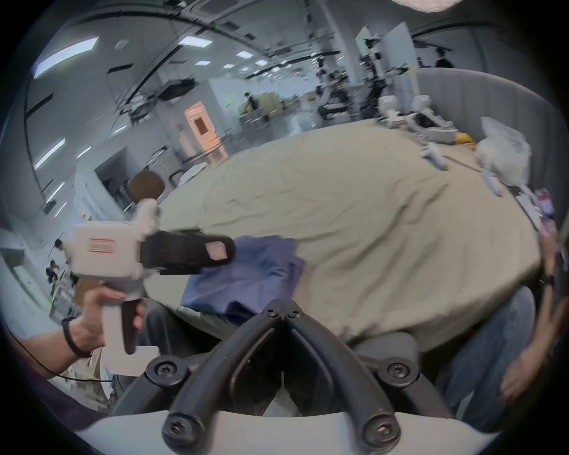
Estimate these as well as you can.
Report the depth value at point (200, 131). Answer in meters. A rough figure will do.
6.08 meters
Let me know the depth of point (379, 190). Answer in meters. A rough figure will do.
0.36 meters
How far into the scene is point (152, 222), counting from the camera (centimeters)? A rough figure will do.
17 centimeters
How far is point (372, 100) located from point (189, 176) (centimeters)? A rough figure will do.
272 centimeters
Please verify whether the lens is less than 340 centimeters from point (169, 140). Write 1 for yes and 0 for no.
0
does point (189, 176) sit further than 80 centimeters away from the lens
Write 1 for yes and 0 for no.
1
